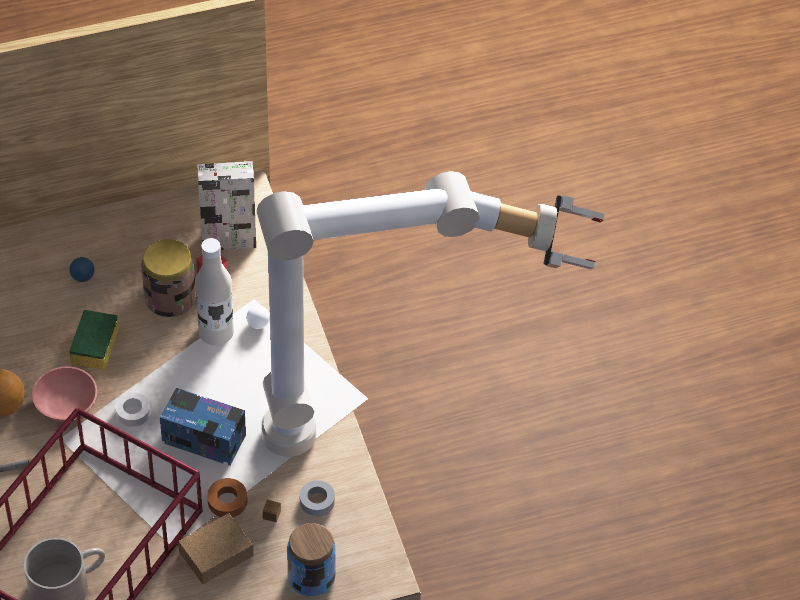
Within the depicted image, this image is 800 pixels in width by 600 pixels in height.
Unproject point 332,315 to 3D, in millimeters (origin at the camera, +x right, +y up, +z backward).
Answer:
(-144, -33, -4944)

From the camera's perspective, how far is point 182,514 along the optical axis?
363.3 centimetres

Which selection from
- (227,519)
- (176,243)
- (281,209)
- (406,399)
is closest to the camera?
(281,209)

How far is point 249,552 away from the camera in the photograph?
11.958 ft

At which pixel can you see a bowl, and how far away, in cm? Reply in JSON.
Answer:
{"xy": [64, 392], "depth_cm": 383.9}

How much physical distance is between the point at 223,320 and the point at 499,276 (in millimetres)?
1267

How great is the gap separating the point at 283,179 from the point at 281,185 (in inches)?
0.71

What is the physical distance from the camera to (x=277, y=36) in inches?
214.27

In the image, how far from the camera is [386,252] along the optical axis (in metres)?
5.053

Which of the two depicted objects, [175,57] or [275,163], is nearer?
[175,57]

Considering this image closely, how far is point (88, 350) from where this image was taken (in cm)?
385.3

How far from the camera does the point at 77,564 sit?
11.862ft

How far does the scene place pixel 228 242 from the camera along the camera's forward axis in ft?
13.195

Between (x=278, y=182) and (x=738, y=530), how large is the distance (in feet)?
4.284

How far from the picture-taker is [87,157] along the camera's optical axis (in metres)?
3.985

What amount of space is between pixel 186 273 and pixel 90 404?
273mm

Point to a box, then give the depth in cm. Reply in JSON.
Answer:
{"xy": [227, 204], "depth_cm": 394.1}

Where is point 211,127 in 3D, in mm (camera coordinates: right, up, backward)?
(-328, 300, -4024)

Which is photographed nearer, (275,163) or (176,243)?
(176,243)
